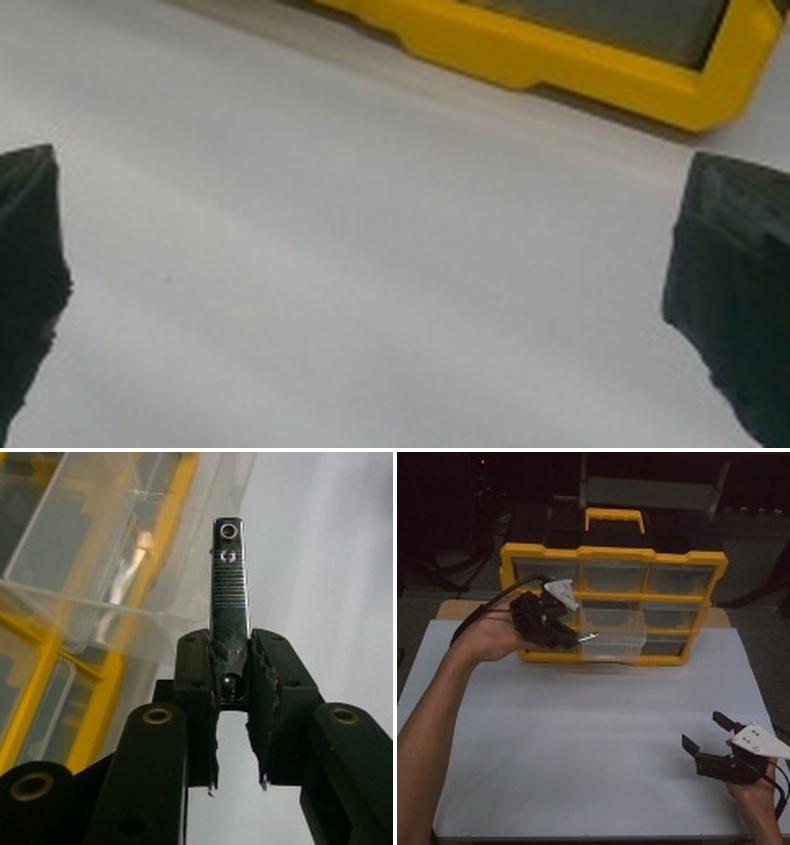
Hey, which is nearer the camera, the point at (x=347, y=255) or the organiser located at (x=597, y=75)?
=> the point at (x=347, y=255)
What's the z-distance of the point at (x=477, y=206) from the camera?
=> 10.3 inches
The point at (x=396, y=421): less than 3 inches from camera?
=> no
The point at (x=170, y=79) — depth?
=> 11.8 inches
